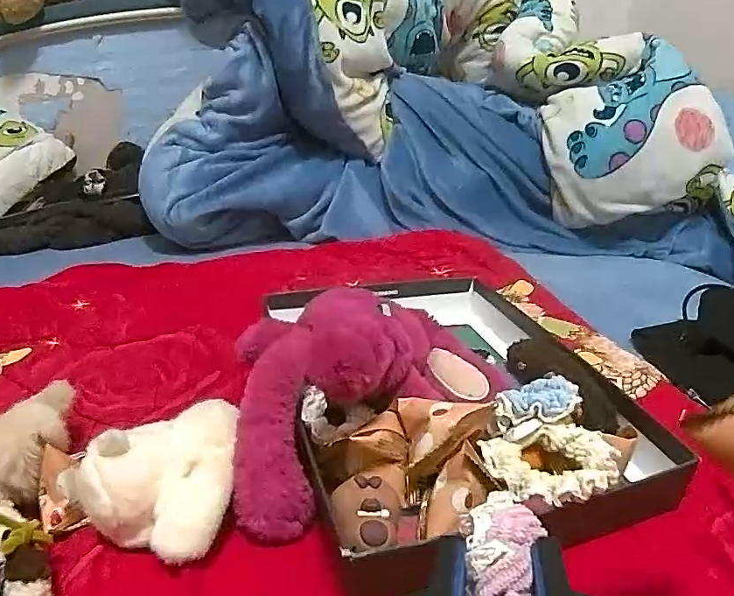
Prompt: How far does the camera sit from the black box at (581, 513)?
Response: 0.235 meters

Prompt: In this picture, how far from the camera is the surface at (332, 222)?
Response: 0.831 meters

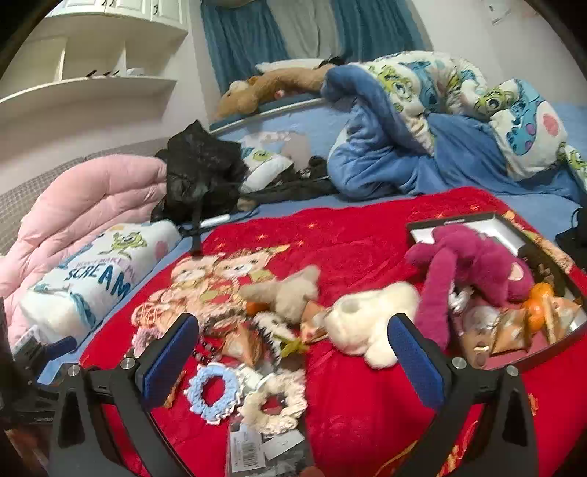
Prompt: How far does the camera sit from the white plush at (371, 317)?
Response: 0.202 meters

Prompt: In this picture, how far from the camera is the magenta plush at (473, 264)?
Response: 0.183 meters

